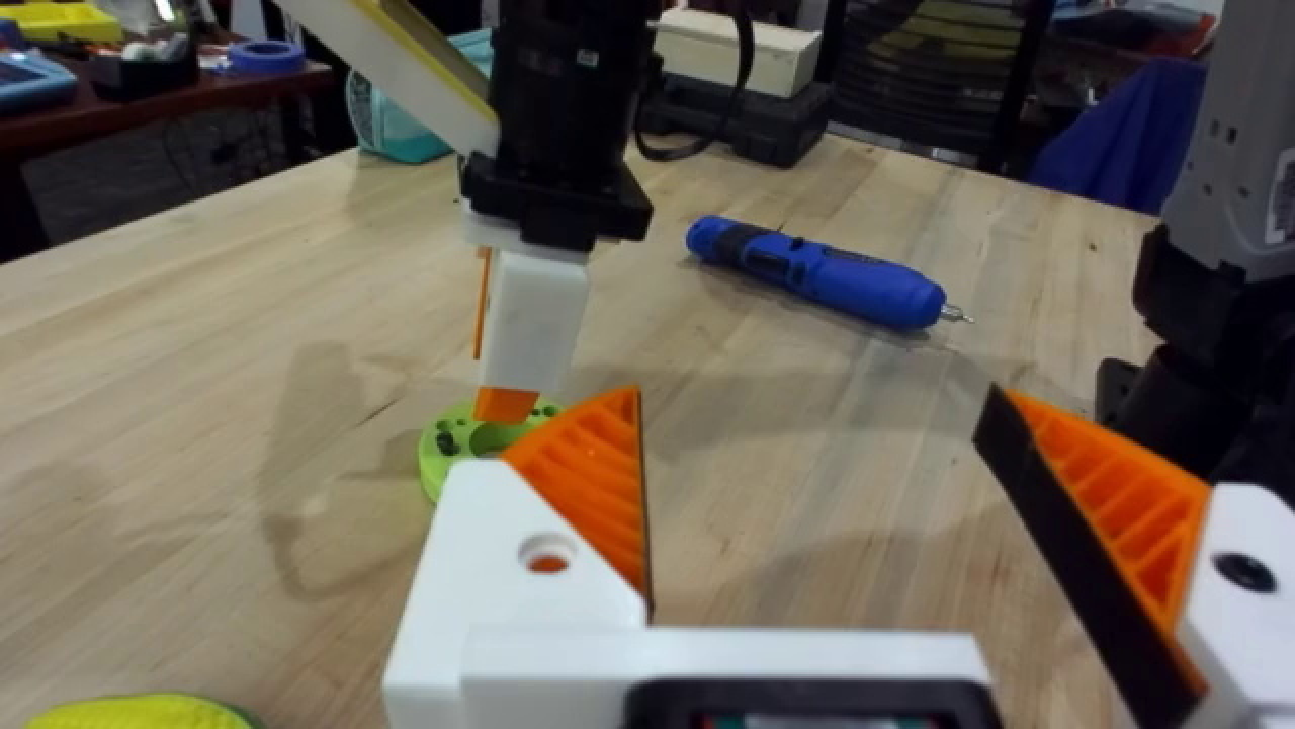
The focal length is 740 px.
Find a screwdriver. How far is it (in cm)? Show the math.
Pixel: (822, 272)
Opposite edges: (690, 229), (942, 312)
Size in the image = sqrt((942 - 690)**2 + (312 - 229)**2) = 265 px
Real size ~ 20.9 cm
Depth = focal length * real size / size in the image = 740 * 20.9 / 265 = 58.4 cm
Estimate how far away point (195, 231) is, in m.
0.587
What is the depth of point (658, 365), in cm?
49.9
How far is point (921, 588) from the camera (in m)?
0.366
